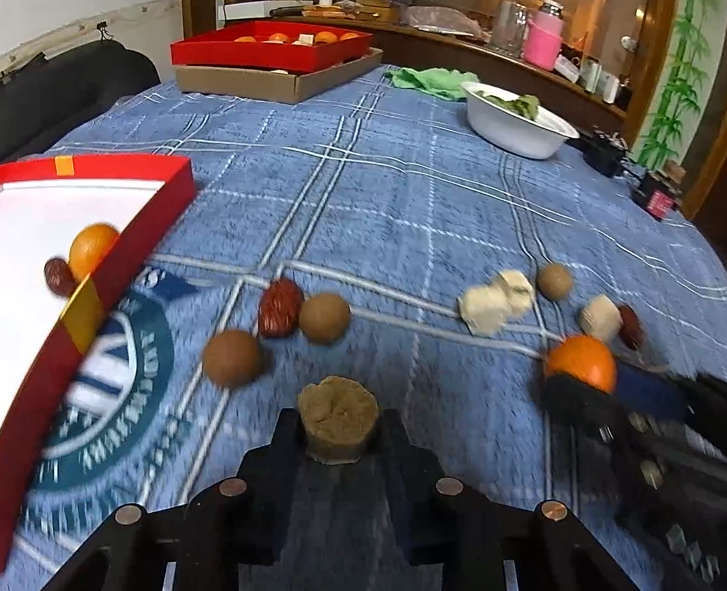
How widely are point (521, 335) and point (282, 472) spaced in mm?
139

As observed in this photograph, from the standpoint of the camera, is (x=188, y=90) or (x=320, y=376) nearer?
(x=320, y=376)

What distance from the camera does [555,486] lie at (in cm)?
11.6

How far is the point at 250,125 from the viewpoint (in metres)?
0.301

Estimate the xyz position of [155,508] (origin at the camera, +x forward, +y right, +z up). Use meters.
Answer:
(0.091, -0.073, -0.075)

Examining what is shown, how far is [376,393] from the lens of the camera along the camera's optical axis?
137 mm

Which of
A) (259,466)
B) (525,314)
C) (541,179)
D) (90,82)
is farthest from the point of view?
(90,82)

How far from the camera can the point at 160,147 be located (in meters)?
0.264

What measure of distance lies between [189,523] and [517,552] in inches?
3.01

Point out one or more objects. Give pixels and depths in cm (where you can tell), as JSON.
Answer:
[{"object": "dark sofa", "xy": [17, 110]}, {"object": "red tray", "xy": [46, 366], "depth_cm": 9.6}, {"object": "red date", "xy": [57, 276], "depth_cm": 13.0}]

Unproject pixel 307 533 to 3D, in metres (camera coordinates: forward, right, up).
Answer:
(0.096, -0.017, -0.079)

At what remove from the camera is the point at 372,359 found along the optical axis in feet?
0.484

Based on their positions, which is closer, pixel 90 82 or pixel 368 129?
pixel 368 129

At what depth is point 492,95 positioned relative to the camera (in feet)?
1.117

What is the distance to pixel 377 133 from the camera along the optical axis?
0.314 metres

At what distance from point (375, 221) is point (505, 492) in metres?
0.165

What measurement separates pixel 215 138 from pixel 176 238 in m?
0.147

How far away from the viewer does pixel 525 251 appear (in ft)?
0.724
